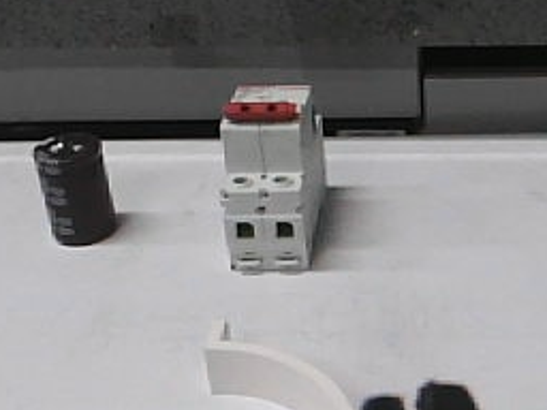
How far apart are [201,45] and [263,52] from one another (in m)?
0.033

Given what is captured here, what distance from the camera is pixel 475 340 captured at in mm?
418

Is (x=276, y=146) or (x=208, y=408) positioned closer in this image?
(x=208, y=408)

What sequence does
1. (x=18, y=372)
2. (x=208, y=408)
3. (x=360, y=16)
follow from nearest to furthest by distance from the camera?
(x=208, y=408), (x=18, y=372), (x=360, y=16)

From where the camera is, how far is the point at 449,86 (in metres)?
0.573

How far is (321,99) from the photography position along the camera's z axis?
1.933 ft

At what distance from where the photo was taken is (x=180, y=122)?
1.982ft

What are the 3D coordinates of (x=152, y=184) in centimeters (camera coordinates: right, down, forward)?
(-6.2, -1.1, 56.1)

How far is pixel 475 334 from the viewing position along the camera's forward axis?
1.380 feet

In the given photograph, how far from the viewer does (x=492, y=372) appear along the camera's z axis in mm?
398

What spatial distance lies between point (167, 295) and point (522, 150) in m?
0.210

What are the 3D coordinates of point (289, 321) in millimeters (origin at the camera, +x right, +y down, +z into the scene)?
(7, 49, 443)

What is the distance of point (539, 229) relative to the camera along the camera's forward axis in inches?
19.05

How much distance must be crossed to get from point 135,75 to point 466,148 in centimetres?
18.5

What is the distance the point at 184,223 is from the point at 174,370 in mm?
116

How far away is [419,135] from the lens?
58.8cm

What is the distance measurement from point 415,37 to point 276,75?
0.081m

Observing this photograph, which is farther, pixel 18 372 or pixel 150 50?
pixel 150 50

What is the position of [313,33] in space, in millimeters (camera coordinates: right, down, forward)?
(21, -90, 553)

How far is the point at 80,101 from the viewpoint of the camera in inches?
23.58

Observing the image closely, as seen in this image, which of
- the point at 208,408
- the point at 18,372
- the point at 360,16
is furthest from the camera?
the point at 360,16

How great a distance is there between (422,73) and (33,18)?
20.8 cm
